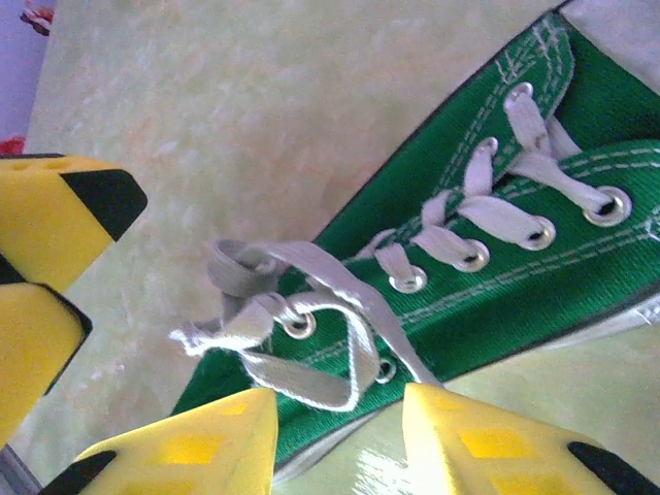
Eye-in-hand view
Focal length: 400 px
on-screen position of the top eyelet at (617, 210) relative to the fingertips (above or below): Above
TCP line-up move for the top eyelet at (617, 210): Right by 6.4 centimeters / up by 4.1 centimeters
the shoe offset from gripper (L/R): Right by 4.0 centimeters
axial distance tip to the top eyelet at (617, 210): 1.9 centimeters
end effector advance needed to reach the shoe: 2.5 centimeters
